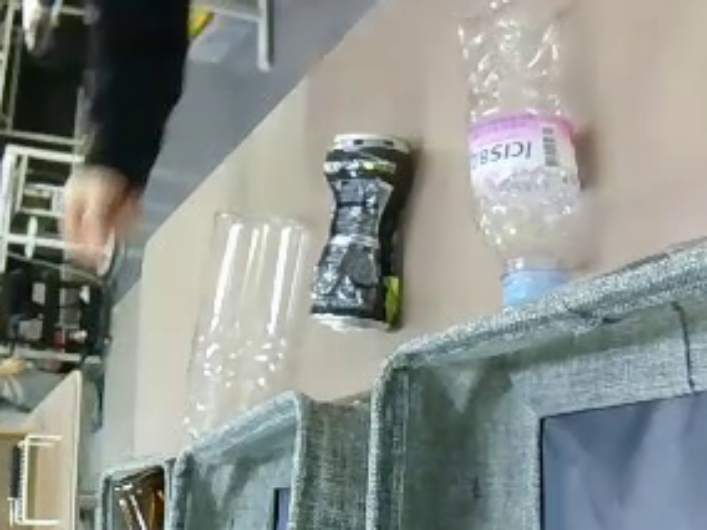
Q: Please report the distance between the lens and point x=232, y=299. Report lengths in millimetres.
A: Maybe 890 mm.
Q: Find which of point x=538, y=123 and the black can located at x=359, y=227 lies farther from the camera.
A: That's the black can located at x=359, y=227.
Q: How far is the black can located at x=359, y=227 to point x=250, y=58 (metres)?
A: roughly 2.727 m
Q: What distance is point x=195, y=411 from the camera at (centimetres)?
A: 94.3 cm or so.
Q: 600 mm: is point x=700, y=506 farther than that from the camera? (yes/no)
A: no
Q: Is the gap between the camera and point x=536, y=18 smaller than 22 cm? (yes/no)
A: no
